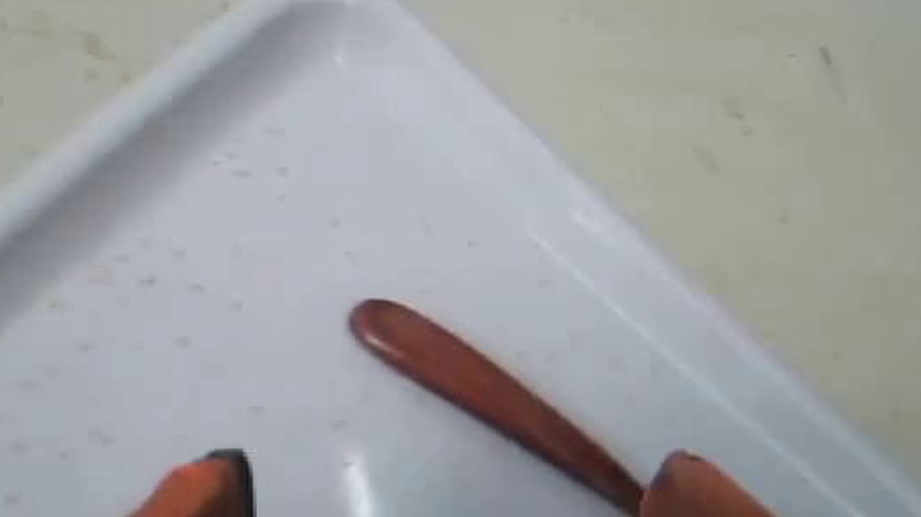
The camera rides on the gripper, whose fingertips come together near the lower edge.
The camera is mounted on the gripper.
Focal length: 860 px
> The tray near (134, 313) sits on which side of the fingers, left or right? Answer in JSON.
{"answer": "left"}
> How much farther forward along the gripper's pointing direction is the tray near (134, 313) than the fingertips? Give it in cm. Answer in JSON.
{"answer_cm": 6.3}
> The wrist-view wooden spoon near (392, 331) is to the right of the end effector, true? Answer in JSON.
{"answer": false}
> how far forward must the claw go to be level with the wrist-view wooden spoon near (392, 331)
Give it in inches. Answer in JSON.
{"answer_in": 2.9}
